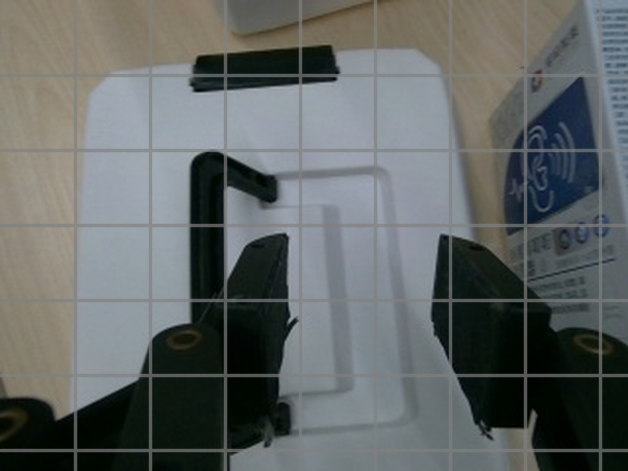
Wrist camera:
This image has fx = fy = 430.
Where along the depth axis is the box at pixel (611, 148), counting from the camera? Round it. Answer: 5 in.
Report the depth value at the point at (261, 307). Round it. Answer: 3 in.
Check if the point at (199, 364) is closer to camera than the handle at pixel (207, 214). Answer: Yes.
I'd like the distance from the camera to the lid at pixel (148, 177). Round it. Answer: 8 in.
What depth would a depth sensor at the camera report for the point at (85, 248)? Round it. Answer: 7 in.
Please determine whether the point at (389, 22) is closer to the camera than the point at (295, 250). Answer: No.
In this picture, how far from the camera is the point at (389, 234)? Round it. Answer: 7 in.
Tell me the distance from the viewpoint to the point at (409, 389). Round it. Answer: 7 in.
